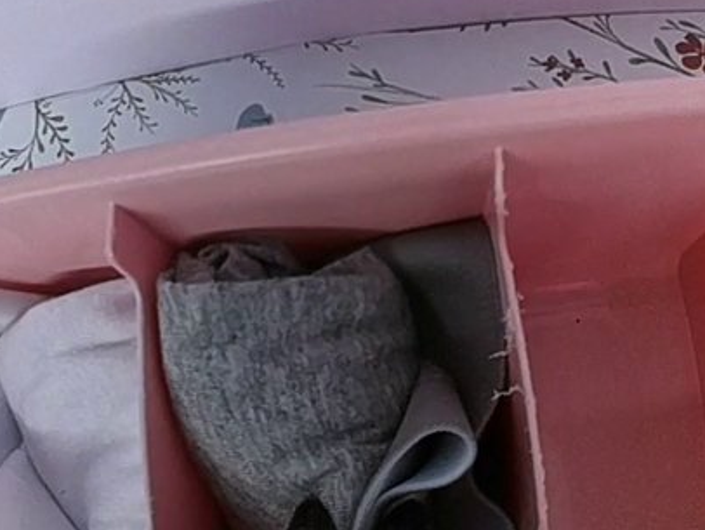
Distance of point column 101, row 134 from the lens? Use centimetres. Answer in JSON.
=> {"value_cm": 18.3}
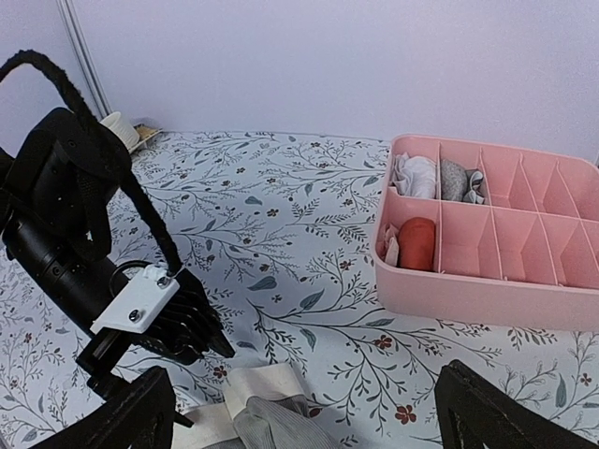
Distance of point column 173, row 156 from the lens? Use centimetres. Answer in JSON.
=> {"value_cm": 64.4}
